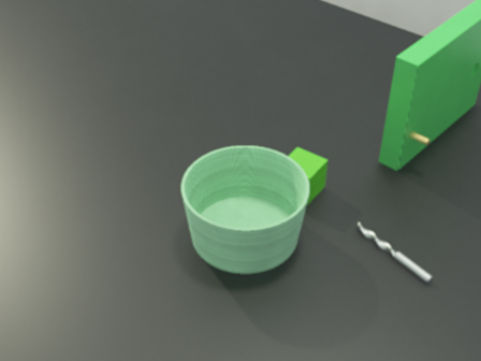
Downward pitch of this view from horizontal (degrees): 41°
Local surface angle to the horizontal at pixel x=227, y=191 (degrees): 83°
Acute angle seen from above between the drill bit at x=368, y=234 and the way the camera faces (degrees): 39°
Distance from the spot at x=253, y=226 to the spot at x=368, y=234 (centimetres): 11.4 centimetres
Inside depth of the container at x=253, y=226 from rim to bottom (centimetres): 6.0 centimetres
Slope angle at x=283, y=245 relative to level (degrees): 83°
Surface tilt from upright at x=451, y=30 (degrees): 90°
